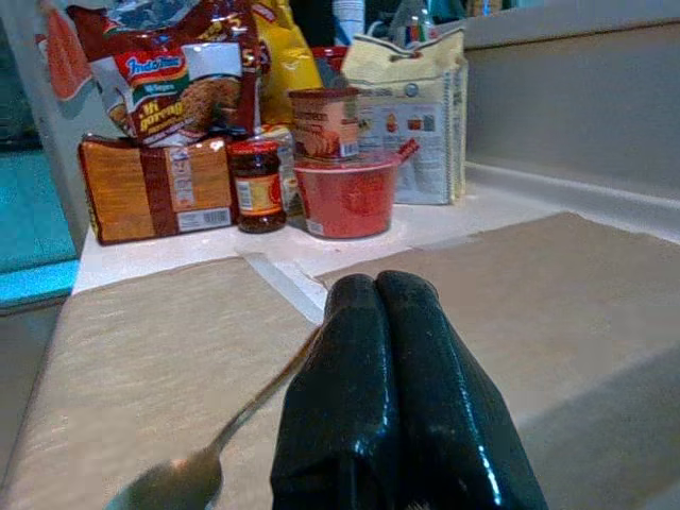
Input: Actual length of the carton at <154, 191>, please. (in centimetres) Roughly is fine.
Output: 16 centimetres.
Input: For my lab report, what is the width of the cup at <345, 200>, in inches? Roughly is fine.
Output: 4 inches.
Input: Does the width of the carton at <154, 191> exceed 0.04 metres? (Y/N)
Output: Y.
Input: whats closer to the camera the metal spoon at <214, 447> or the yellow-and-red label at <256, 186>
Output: The metal spoon.
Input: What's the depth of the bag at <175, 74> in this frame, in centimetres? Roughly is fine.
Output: 47 centimetres.
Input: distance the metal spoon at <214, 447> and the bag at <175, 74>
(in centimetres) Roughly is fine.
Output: 41 centimetres.
